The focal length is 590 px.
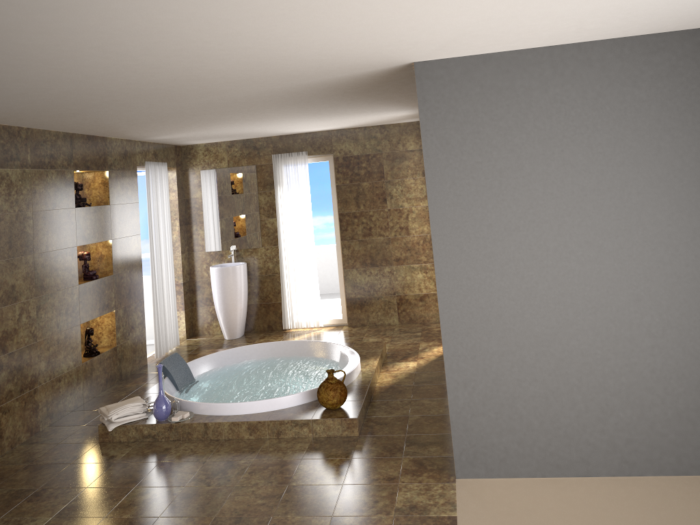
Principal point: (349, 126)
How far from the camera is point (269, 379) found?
536cm

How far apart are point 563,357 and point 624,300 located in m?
0.48

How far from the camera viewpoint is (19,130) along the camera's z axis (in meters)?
4.94

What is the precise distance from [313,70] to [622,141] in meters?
1.90

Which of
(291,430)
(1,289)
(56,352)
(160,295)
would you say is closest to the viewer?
(291,430)

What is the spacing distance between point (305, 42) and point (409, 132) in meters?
4.67

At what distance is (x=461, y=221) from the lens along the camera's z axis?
3.59 meters

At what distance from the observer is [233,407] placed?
4.47 m

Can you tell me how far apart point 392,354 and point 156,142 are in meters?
3.73

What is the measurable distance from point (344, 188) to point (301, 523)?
15.2 ft

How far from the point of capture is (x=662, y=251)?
340 cm

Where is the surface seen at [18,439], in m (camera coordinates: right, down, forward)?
(-2.57, 2.43, 4.58)

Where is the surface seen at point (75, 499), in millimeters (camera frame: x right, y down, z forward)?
(-1688, 2293, 3634)

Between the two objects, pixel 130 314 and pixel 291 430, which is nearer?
pixel 291 430

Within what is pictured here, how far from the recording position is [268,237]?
7.68 m

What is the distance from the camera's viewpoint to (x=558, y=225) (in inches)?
138

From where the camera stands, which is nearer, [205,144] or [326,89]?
[326,89]

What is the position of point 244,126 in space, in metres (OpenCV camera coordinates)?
(-1.15, 0.00, 6.43)

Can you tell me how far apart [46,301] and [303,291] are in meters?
3.22

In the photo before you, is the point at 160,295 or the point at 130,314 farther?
the point at 160,295

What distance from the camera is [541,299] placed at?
348 cm

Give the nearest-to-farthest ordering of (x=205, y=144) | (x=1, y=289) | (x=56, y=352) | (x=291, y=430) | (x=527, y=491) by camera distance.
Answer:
(x=527, y=491) < (x=291, y=430) < (x=1, y=289) < (x=56, y=352) < (x=205, y=144)

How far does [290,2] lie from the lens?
2323mm
